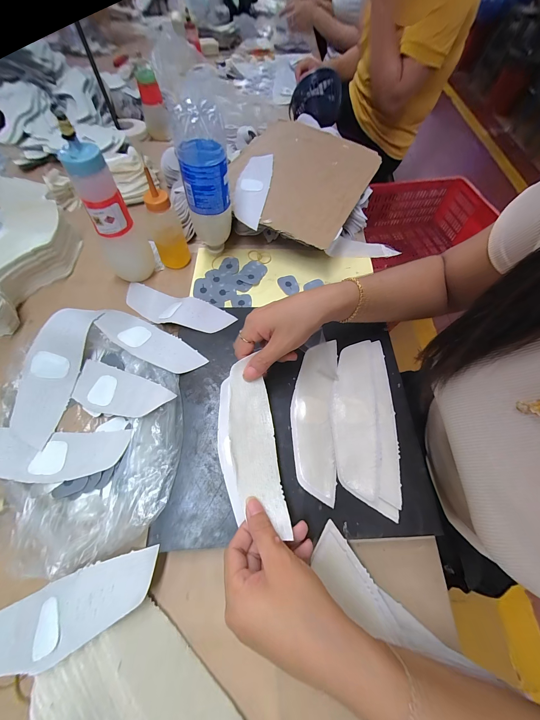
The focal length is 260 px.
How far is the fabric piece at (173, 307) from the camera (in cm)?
40.0
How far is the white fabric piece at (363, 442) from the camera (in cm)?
32.1
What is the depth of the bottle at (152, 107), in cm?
65.9
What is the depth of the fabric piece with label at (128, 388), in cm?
32.9
